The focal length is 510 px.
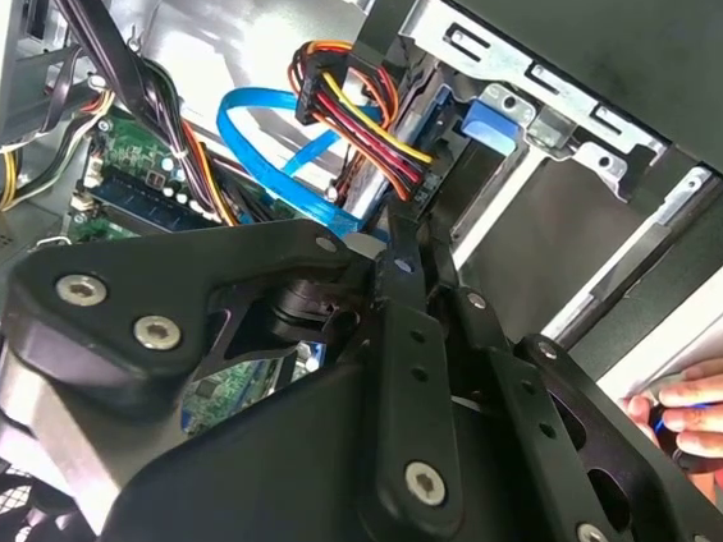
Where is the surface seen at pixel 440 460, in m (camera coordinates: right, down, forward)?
(0.011, 0.026, 0.070)

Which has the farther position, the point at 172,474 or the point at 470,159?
the point at 470,159

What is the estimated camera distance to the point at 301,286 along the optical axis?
113 mm

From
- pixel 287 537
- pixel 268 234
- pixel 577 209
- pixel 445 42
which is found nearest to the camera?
pixel 287 537

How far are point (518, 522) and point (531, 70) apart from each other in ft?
0.36

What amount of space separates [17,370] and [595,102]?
14.2 cm

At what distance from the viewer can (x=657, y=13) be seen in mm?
120

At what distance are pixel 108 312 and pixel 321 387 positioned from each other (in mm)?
34

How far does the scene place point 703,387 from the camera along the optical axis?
36.3 cm

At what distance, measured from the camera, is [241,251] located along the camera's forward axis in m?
0.10

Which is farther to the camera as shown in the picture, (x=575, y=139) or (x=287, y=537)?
(x=575, y=139)

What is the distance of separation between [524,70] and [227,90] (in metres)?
0.23

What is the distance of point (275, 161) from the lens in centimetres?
33.0

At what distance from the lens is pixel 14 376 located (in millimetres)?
73

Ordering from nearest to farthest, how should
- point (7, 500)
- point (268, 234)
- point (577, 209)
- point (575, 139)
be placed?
point (268, 234) → point (575, 139) → point (577, 209) → point (7, 500)

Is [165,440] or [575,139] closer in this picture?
[165,440]

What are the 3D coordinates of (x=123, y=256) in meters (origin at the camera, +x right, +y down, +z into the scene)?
(-0.039, -0.002, 0.084)

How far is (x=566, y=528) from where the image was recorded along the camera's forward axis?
0.07 meters

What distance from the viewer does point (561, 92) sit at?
0.443 feet

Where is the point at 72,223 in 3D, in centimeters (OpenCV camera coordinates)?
(-19.7, -3.3, 34.8)

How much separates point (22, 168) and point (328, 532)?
364 mm

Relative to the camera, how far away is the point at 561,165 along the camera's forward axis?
0.27 metres
